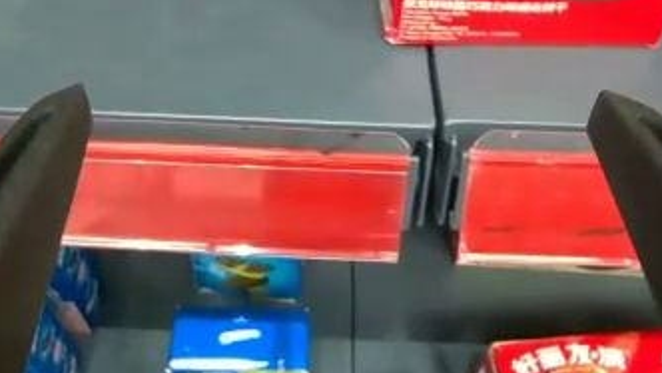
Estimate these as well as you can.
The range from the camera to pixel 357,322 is 591mm.
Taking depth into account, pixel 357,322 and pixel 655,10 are 426mm apart.
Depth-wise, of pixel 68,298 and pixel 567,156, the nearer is pixel 567,156.
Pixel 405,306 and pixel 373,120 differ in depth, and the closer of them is pixel 373,120.
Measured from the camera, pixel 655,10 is 211mm away.
